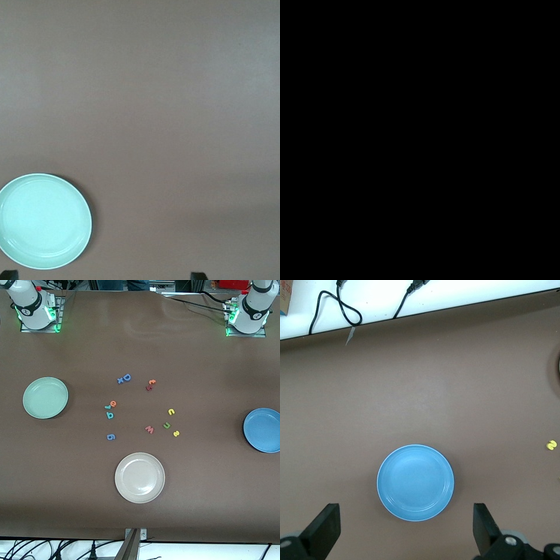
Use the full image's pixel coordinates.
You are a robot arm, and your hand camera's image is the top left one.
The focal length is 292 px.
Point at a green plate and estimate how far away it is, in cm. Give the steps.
Position in the image: (40, 221)
Opposite edges: (41, 173), (41, 269)
Apparent size = 269 − 173 = 96 px
Actual size ≈ 19.6 cm
Depth = focal length × actual size ÷ apparent size = 292 × 19.6 ÷ 96 = 59.6 cm
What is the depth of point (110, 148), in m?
0.570
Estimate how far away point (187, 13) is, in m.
0.527
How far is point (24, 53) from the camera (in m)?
0.534
